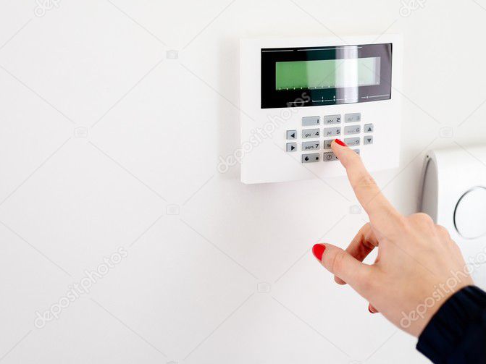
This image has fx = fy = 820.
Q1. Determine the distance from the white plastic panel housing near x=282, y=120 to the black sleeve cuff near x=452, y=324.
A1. ~9.8 inches

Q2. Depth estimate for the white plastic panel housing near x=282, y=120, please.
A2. ~30.8 inches

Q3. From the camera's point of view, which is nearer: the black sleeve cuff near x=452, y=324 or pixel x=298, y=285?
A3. the black sleeve cuff near x=452, y=324

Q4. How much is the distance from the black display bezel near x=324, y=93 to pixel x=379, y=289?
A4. ~7.9 inches

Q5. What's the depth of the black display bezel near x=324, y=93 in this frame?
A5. ~31.0 inches

